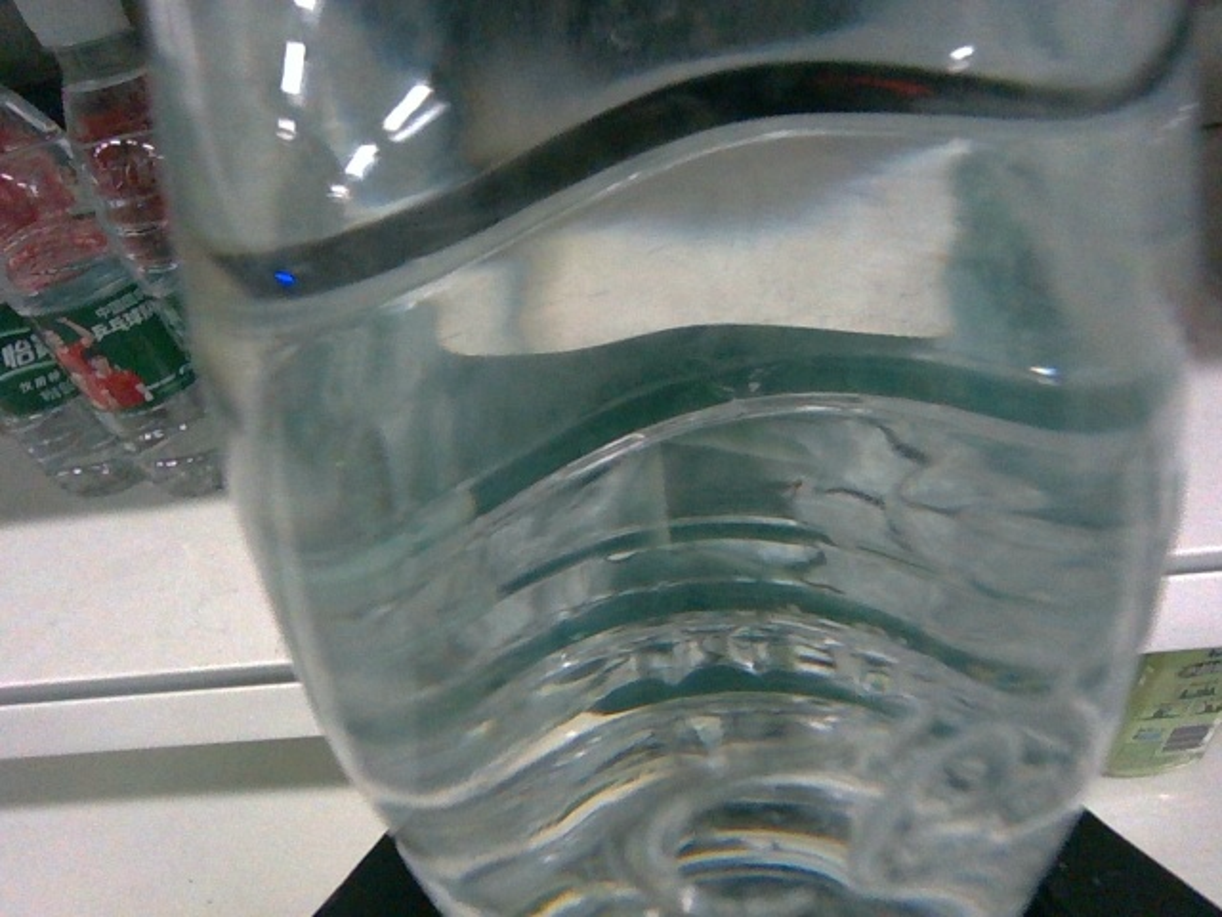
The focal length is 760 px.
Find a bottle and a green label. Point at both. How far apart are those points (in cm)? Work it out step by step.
Bottle: pixel (69, 285), depth ≈ 32.0 cm
Green label: pixel (117, 348), depth ≈ 33.9 cm
Difference in the image plane ≈ 2.5 cm
Depth difference = 33.9 − 32.0 = 1.9 cm
Distance = √(difference in the image plane² + depth difference²) = √(2.5² + 1.9²) = 3.1 cm
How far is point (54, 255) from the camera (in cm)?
31.3
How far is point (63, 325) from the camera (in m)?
0.328
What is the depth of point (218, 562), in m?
0.372
